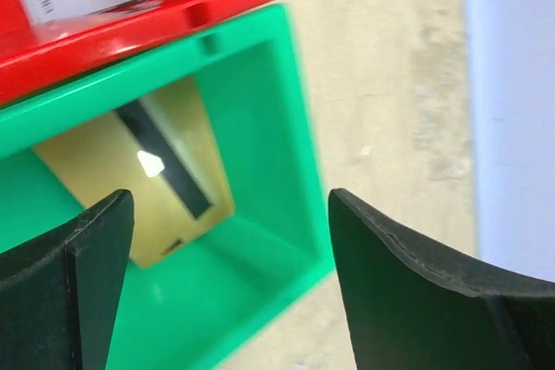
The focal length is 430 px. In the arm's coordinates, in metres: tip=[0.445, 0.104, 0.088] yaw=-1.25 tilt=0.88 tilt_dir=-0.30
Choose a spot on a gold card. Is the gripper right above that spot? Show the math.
Gold card: pixel (143, 149)
Spot straight below the gripper: (152, 161)
Error right in the image ≈ -0.004 m
Error up in the image ≈ 0.006 m
Image right, in the arm's axes = (cos(yaw), sin(yaw)) = (cos(-1.25), sin(-1.25)) = (0.315, -0.949)
Image up, in the arm's axes = (-sin(yaw), cos(yaw)) = (0.949, 0.315)
Move = error right * image right + error up * image up = -0.004 * (0.315, -0.949) + 0.006 * (0.949, 0.315) = (0.004, 0.006) m
New position = tip + move = (0.445, 0.104) + (0.004, 0.006) = (0.449, 0.110) m
Length of the move = sqrt(0.004^2 + 0.006^2) = 0.007 m
Lined up (within 0.02 m)? 0.007 < 0.02, so yes
